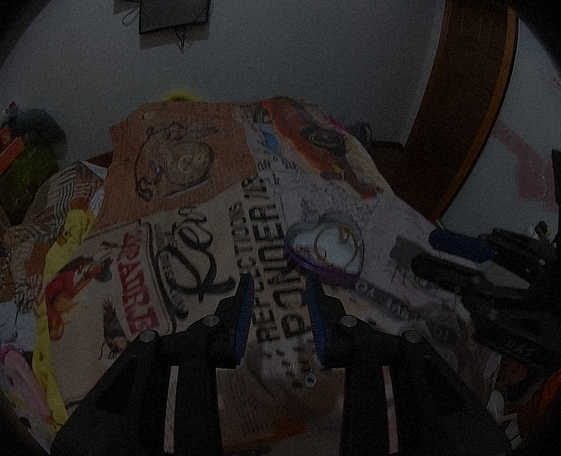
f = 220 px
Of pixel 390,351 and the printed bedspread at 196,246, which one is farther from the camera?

In this photo, of the printed bedspread at 196,246 and pixel 390,351, the more distant one is the printed bedspread at 196,246.

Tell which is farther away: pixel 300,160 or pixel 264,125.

Of pixel 300,160 and pixel 264,125, the one sitting further away is pixel 264,125.

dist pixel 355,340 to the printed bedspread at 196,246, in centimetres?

Pixel 355,340 and the printed bedspread at 196,246 sit about 26.4 cm from each other.

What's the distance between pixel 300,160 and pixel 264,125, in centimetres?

The estimated distance from pixel 264,125 to pixel 300,160 is 20.7 cm.

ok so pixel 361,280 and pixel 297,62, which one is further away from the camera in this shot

Of pixel 361,280 and pixel 297,62, the camera is farther from pixel 297,62.

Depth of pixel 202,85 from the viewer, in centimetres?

The distance between the camera and pixel 202,85 comes out to 105.7 cm.

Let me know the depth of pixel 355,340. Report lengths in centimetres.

Pixel 355,340 is at a depth of 6.6 cm.

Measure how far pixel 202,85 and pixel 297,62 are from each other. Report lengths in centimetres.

From pixel 202,85 to pixel 297,62 it is 63.1 cm.

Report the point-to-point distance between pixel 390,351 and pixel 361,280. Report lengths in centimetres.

The straight-line distance between pixel 390,351 and pixel 361,280 is 20.0 cm.

